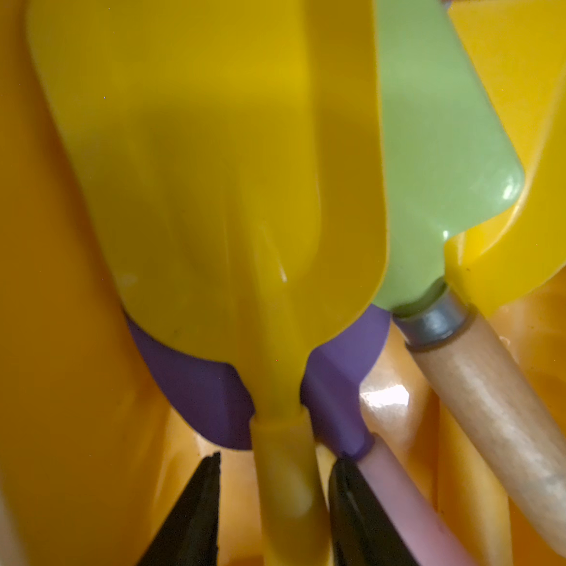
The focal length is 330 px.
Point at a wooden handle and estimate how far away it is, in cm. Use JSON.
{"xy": [471, 370], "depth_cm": 8.3}
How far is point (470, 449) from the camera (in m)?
0.10
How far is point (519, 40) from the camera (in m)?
0.08
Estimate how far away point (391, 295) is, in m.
0.09
